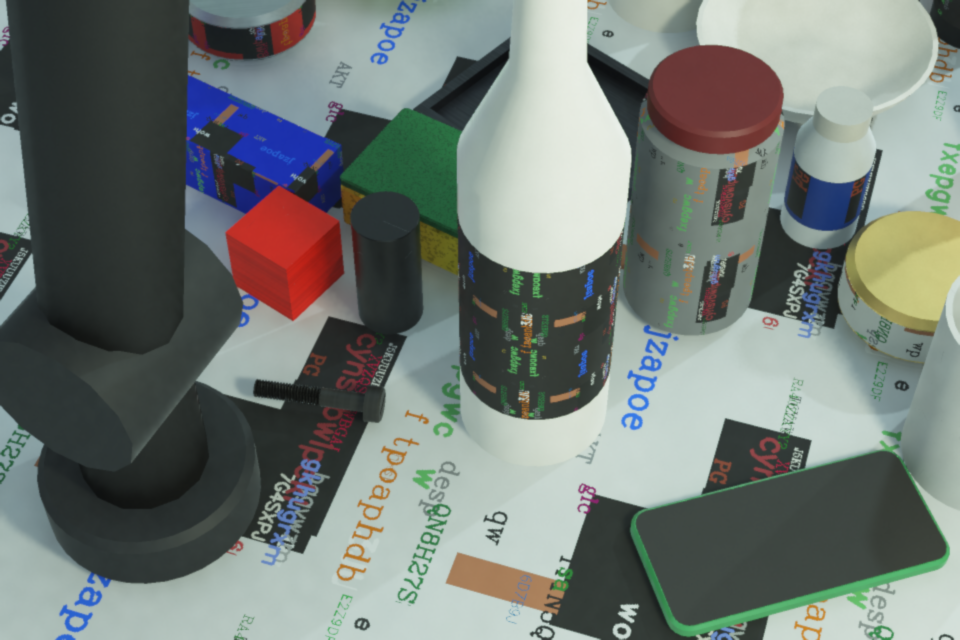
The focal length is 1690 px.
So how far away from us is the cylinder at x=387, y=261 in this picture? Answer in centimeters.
86.3 cm.
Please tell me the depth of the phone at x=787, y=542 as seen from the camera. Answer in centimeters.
81.7 cm.
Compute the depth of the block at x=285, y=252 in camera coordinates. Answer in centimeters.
88.9 cm.
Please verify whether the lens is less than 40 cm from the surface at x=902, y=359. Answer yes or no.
No.
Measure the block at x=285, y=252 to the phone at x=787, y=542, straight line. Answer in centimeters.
29.8 cm.
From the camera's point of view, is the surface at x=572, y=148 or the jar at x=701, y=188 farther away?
The jar at x=701, y=188.
